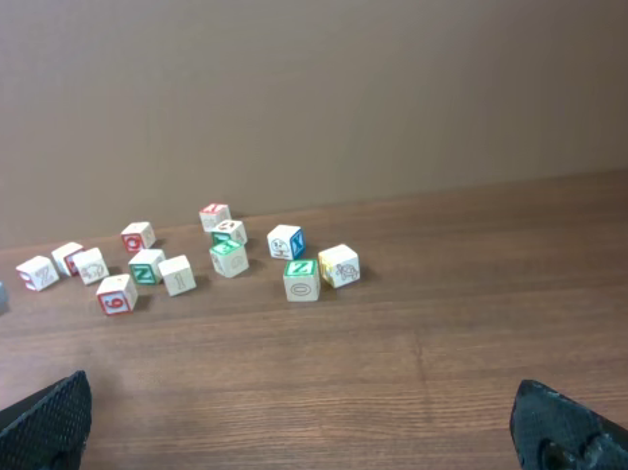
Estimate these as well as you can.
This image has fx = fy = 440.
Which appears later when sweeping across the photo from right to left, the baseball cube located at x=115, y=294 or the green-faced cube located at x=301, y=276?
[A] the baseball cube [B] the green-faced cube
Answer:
[A] the baseball cube
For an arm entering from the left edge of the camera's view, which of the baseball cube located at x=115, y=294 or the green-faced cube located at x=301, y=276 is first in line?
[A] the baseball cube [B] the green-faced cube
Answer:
[A] the baseball cube
